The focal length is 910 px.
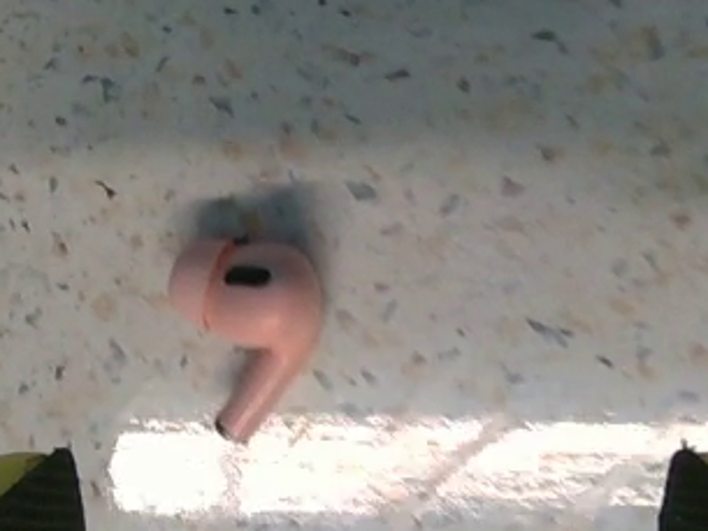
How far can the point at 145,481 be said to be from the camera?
15.3cm

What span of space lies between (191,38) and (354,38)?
23 millimetres

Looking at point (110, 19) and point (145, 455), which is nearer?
point (110, 19)

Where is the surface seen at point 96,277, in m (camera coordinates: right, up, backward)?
(-0.040, -0.002, -0.142)

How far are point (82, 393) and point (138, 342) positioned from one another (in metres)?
0.01

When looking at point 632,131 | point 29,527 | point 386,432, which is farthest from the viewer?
point 386,432

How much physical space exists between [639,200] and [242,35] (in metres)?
0.06

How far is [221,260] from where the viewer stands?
0.13 m

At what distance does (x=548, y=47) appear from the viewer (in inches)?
4.78

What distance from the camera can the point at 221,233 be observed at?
0.14 metres

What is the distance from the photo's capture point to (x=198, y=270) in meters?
0.13

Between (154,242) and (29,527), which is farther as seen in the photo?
(154,242)

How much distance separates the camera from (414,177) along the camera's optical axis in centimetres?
13.0

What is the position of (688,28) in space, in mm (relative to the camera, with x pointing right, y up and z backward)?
(45, 32, -118)

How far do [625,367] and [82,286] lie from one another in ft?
0.27

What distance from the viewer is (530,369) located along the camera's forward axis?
138 mm

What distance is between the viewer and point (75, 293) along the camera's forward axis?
0.14m

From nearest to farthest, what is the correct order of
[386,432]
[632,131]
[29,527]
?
[29,527] < [632,131] < [386,432]

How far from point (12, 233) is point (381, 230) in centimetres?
5.8

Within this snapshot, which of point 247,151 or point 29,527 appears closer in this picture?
point 29,527

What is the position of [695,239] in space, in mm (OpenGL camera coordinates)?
(48, 4, -128)

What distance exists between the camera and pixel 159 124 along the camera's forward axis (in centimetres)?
13.2

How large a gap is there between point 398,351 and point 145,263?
41mm
